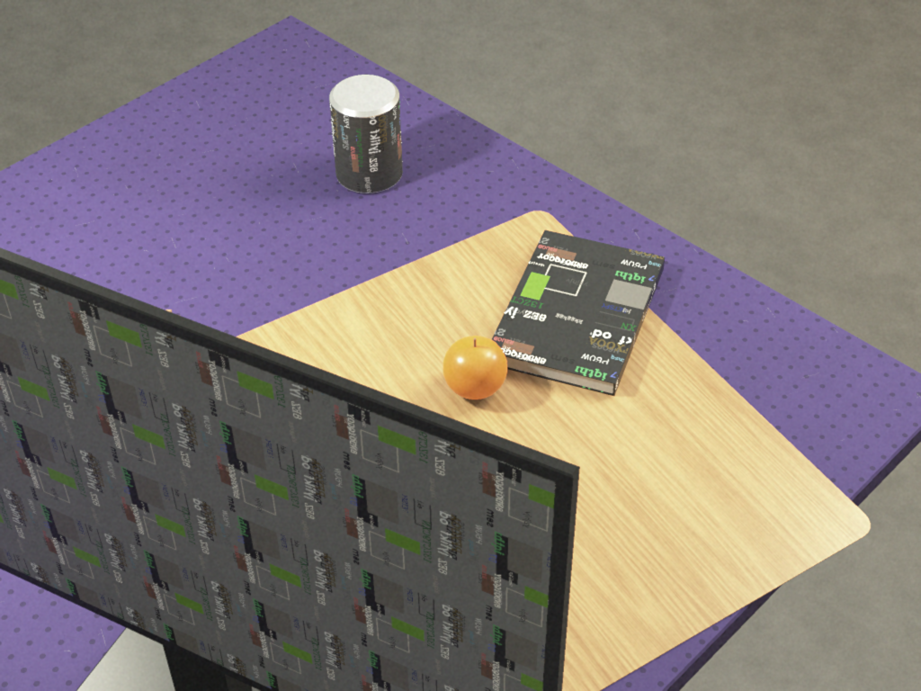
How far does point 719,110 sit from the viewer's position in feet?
10.54

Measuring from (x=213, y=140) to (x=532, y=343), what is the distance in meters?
0.49

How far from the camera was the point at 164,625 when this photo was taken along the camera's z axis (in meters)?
1.03

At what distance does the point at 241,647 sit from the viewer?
0.99 meters

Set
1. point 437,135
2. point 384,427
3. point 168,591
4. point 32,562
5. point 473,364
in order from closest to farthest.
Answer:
1. point 384,427
2. point 168,591
3. point 32,562
4. point 473,364
5. point 437,135

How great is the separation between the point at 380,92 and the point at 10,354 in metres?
0.74

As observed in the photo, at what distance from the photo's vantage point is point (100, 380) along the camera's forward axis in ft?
2.78

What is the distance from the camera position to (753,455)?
4.346 ft

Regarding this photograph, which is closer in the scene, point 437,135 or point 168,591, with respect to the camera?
point 168,591

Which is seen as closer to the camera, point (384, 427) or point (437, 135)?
point (384, 427)

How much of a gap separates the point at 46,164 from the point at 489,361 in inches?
24.09

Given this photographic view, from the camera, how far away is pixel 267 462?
820mm

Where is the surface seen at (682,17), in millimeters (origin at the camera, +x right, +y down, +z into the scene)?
(529, -782, 3472)

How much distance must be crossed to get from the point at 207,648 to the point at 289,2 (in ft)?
8.96

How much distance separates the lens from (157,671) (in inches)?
45.66

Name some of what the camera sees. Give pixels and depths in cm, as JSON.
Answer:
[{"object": "can", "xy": [366, 133], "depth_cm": 153.0}]

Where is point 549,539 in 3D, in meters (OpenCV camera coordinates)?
(0.045, 0.099, 0.740)

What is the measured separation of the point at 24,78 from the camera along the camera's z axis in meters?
3.31
